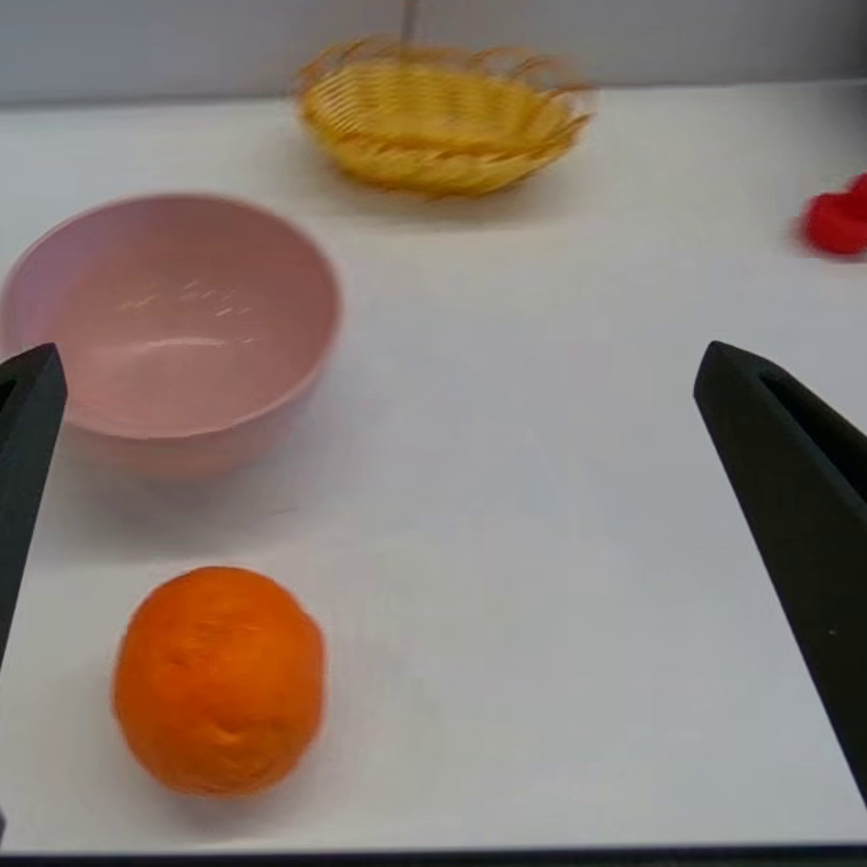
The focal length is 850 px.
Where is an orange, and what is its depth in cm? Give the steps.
Location: (219, 652)
Edges: (214, 795), (223, 567)
Size in the image = sqrt((223 - 214)^2 + (795 - 567)^2) = 228 px
Physical size: about 7.3 cm
Depth = focal length * physical size / size in the image = 850 * 7.3 / 228 = 27.2 cm
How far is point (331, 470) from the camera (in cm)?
40.3
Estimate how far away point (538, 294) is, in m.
0.483
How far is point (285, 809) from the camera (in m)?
0.307
